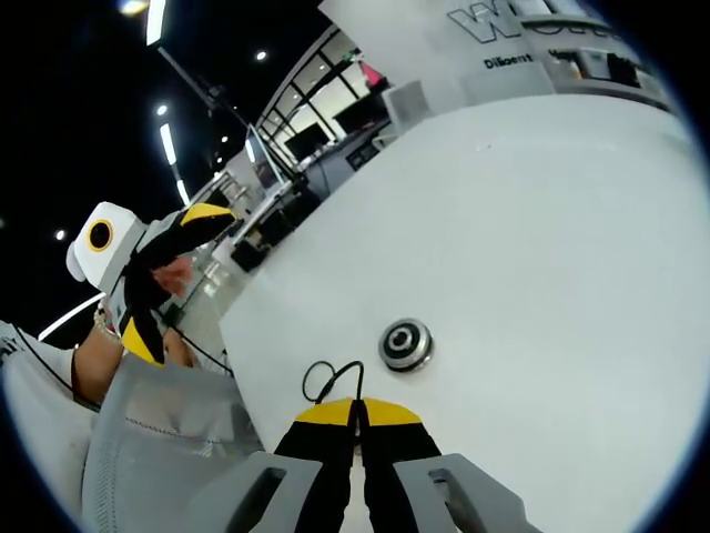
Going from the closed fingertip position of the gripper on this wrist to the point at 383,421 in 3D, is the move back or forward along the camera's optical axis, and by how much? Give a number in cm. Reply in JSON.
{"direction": "back", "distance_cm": 4.7}

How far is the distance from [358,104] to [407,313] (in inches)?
130.36

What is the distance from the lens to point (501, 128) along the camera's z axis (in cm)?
38.6

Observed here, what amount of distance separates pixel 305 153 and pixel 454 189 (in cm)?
260.9

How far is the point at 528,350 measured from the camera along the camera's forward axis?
12.3 cm

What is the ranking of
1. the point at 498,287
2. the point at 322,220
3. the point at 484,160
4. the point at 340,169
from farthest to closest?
the point at 340,169
the point at 322,220
the point at 484,160
the point at 498,287

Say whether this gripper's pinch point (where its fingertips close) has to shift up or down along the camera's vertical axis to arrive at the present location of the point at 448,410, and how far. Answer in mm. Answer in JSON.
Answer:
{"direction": "down", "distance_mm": 24}

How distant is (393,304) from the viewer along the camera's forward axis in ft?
0.760

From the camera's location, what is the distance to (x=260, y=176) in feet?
2.642

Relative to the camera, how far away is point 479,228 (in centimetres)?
23.0

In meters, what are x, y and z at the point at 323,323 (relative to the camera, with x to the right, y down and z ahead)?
(-0.042, 0.049, 0.277)

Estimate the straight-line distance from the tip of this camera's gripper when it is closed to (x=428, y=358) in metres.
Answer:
0.065

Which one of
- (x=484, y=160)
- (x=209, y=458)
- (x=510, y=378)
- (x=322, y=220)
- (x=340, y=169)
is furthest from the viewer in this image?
(x=340, y=169)

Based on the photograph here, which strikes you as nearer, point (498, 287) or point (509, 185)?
point (498, 287)

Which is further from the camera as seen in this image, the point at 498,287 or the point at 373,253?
the point at 373,253

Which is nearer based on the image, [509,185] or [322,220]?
[509,185]

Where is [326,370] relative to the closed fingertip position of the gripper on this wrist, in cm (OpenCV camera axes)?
(-3.5, 2.6, 9.6)

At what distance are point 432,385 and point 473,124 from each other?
0.691 meters

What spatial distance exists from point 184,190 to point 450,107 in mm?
5214

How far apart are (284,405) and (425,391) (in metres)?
0.152

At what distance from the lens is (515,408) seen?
0.345ft

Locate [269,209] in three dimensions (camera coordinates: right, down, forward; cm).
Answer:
(-27.2, -22.4, 65.5)

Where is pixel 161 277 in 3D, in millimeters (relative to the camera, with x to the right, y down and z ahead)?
(-210, -6, 185)

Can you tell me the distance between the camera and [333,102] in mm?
2872

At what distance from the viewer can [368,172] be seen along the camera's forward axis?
654mm

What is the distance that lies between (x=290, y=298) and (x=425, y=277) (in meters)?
0.232

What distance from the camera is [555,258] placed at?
5.84 inches
